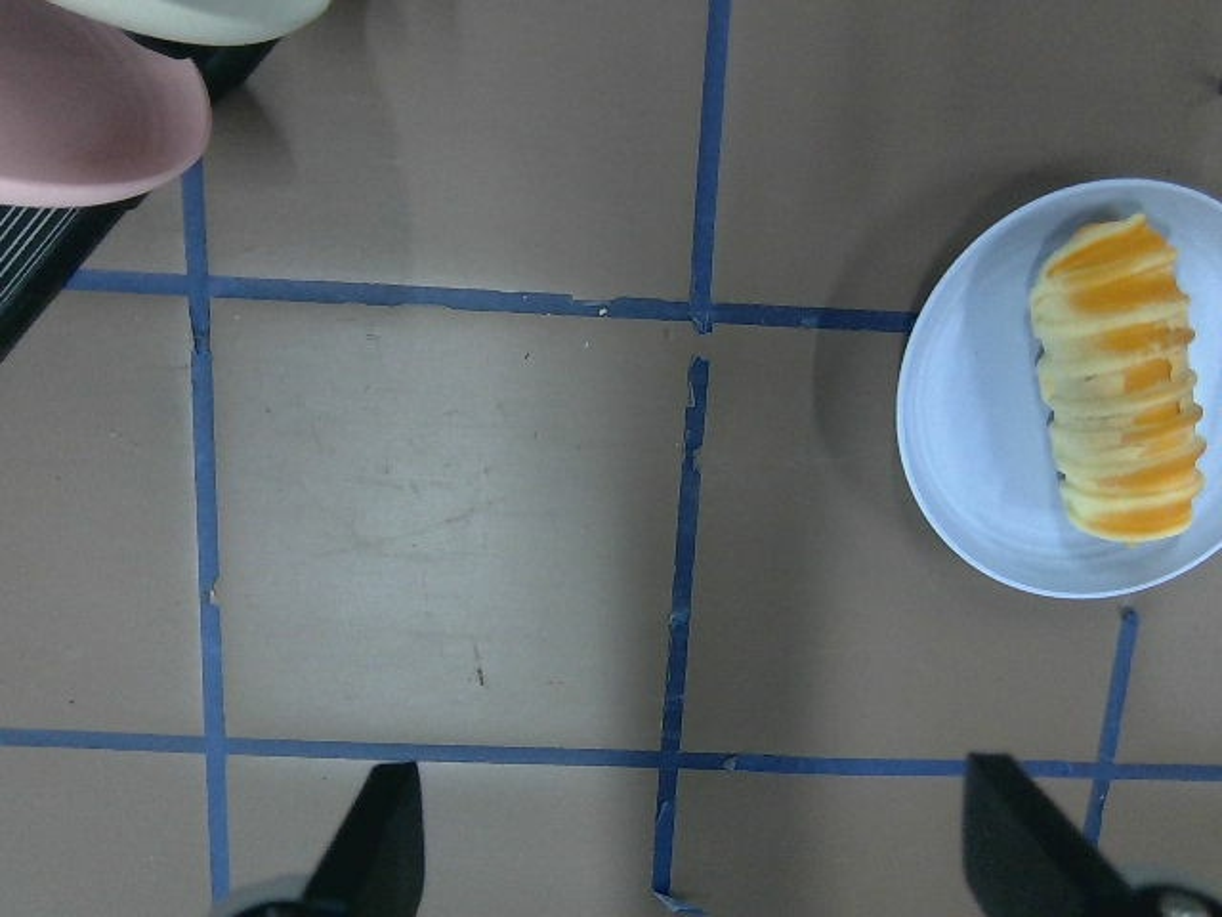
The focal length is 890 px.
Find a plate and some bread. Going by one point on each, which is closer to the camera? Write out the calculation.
Plate: at (969, 409), depth ≈ 44.0 cm
Bread: at (1110, 304), depth ≈ 39.1 cm
Depths: 39.1 < 44.0
Closer: bread
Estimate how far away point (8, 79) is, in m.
0.306
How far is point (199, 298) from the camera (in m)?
0.421
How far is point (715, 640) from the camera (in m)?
0.467
